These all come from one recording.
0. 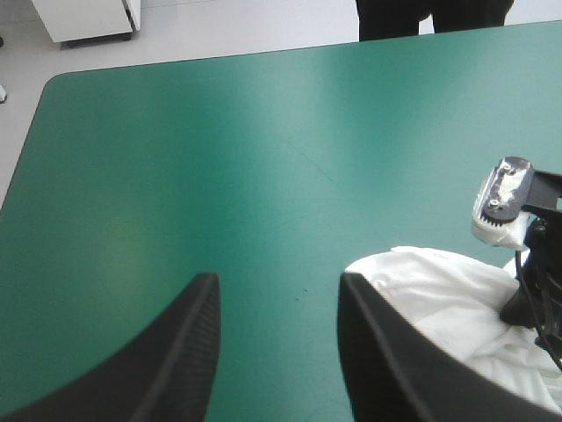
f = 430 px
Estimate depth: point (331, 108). around 645 mm
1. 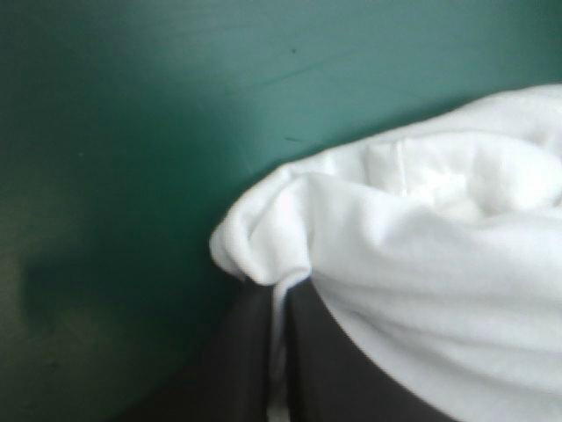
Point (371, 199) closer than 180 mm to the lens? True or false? true
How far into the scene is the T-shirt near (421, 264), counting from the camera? around 111 mm
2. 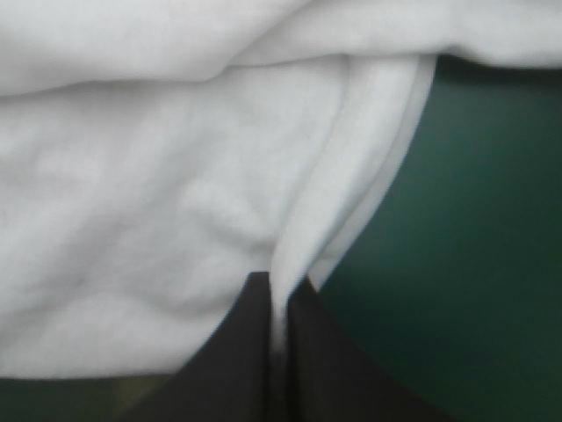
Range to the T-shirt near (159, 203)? around 109 mm
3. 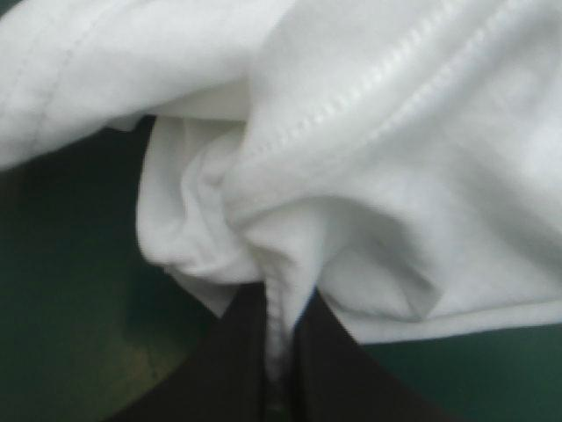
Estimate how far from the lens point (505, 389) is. around 122 mm
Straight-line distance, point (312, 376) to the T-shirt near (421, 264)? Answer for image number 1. around 52 mm
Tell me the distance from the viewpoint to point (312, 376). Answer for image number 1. around 70 mm
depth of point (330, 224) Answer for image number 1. around 113 mm
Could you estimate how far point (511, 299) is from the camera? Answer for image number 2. around 118 mm
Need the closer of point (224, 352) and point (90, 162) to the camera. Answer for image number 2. point (224, 352)
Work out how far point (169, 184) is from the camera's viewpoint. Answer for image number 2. around 109 mm
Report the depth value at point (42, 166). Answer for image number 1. around 109 mm
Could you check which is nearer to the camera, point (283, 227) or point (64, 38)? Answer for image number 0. point (283, 227)
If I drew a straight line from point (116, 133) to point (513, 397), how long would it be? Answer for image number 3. around 138 mm
